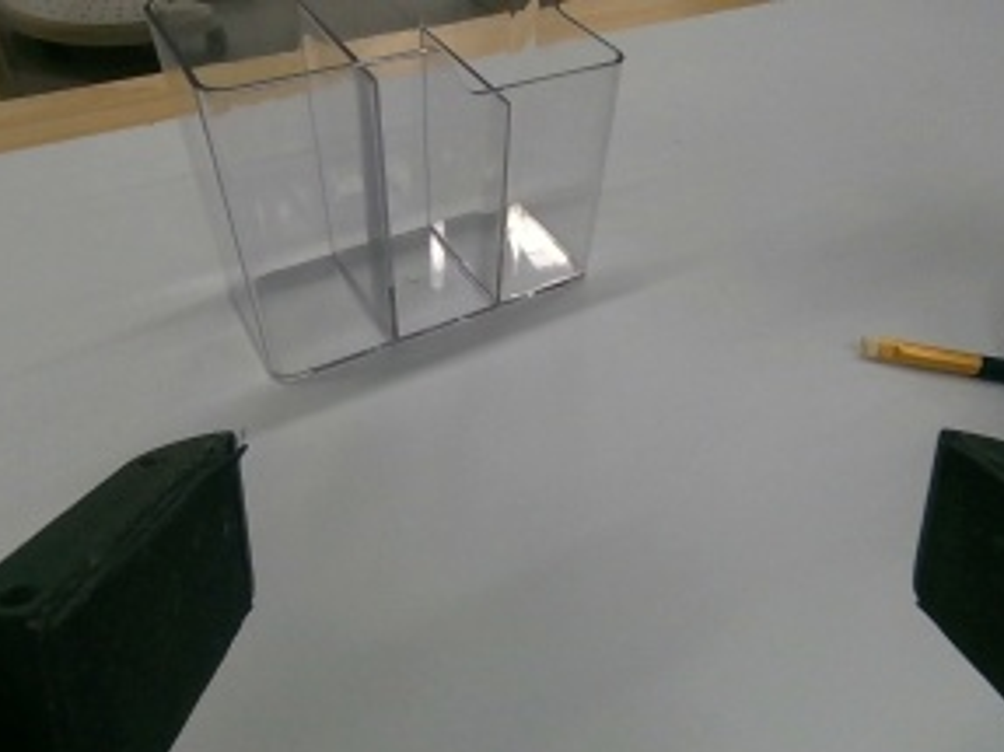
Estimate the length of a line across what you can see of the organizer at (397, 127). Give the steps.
Real span ~ 12.8 cm
Edge pixels: (209, 194), (617, 71)
Span in pixels = sqrt((617 - 209)**2 + (194 - 71)**2) = 426 px
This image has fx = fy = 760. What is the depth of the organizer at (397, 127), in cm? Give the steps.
Distance from the camera = focal length * real span / span in pixels = 760 * 12.8 / 426 = 22.8 cm
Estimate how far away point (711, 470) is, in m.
0.240
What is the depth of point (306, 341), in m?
0.247
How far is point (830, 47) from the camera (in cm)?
45.5
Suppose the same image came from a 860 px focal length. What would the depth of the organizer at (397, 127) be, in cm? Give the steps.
Distance from the camera = focal length * real span / span in pixels = 860 * 12.8 / 426 = 25.8 cm
